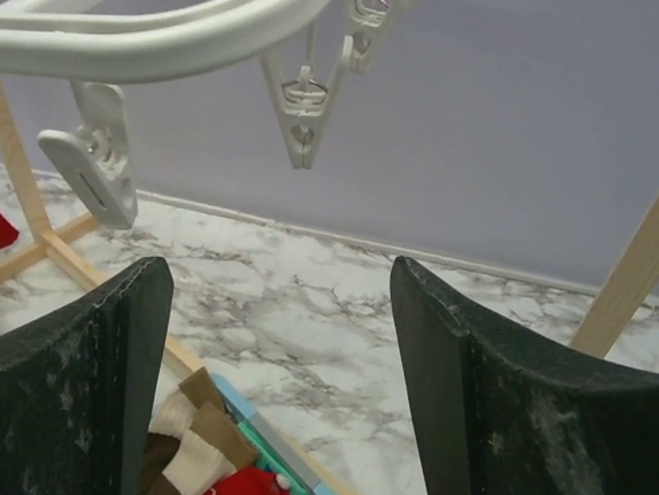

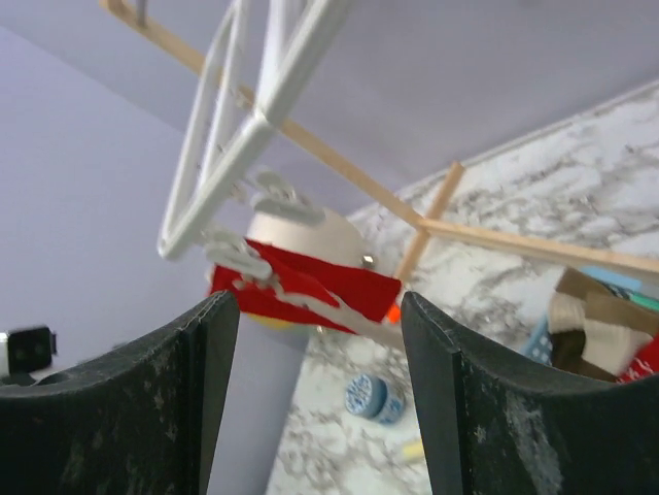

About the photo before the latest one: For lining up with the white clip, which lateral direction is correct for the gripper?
left
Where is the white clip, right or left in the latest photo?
left
